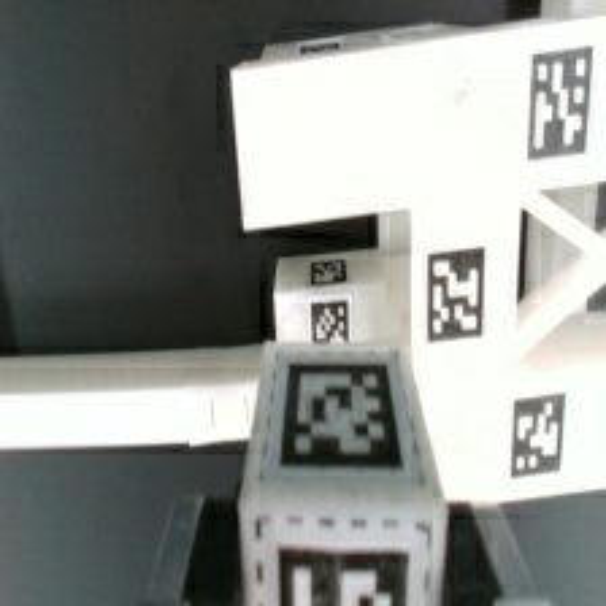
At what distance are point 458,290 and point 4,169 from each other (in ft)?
0.84

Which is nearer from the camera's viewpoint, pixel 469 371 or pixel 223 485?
pixel 469 371

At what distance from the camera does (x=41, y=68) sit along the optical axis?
0.787 feet

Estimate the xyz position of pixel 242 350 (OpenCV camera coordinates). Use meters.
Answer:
(-0.039, 0.018, 0.256)

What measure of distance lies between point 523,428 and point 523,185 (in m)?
0.05

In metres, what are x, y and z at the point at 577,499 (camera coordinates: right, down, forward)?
(0.177, 0.074, 0.281)

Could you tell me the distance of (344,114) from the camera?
140 mm

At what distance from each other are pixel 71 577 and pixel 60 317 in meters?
0.11

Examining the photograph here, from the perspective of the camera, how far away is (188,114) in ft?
0.80

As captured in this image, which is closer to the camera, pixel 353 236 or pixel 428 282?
pixel 428 282

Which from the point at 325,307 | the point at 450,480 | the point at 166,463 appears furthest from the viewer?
the point at 166,463

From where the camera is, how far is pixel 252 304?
0.26m

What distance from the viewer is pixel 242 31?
0.23 m

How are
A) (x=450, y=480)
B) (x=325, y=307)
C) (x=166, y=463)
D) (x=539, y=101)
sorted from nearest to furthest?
1. (x=539, y=101)
2. (x=450, y=480)
3. (x=325, y=307)
4. (x=166, y=463)

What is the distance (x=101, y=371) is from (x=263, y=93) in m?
0.17

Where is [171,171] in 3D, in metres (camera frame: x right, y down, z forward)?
(-0.079, -0.041, 0.249)

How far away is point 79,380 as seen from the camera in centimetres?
24.8

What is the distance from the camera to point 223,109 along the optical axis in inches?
9.50

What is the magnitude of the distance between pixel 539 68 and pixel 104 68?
215 mm

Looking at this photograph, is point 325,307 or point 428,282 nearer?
point 428,282

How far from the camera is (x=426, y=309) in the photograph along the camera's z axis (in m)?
0.15

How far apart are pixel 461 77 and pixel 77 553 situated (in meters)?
0.30

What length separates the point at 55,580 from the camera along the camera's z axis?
30.5 cm
